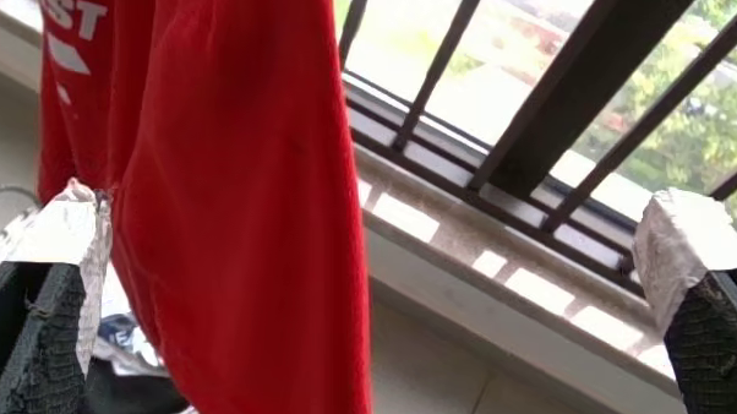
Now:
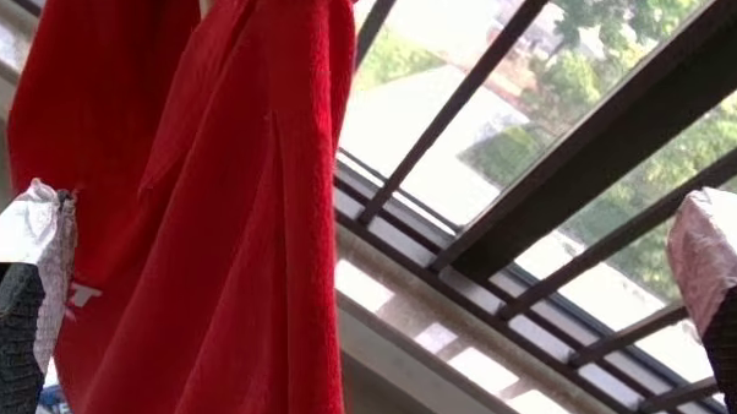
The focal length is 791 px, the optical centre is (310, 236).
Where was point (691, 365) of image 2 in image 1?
out of view
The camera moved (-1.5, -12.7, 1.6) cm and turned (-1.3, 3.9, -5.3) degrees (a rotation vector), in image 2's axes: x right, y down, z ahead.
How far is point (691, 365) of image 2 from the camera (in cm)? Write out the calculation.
Match in image 1: out of view, so can't triangulate
Depth by eye ≈ 112.9 cm
